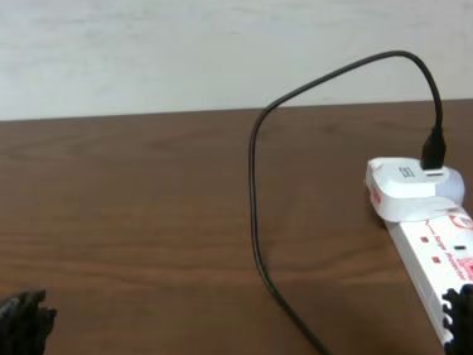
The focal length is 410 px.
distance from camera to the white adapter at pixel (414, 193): 32.7 centimetres.
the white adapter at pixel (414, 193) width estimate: 5.2 centimetres.
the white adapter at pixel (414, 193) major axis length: 7.4 centimetres.
